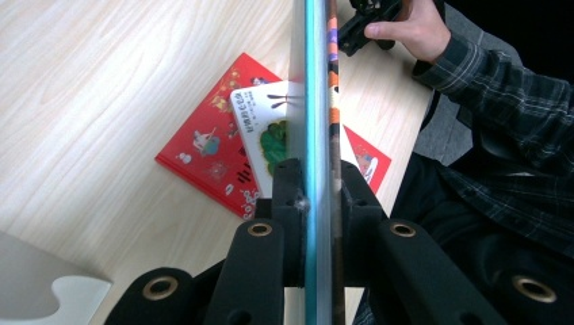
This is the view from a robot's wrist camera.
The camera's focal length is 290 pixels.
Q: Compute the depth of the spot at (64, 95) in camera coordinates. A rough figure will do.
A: It's about 12 inches away.
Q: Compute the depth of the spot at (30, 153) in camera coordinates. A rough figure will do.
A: It's about 11 inches away.
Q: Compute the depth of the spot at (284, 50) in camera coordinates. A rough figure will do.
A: It's about 16 inches away.
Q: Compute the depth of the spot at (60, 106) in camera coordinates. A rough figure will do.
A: It's about 12 inches away.
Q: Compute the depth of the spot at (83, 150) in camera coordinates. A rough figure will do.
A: It's about 12 inches away.
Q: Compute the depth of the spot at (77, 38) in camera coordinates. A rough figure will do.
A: It's about 13 inches away.
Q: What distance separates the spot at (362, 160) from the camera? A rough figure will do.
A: Its depth is about 15 inches.
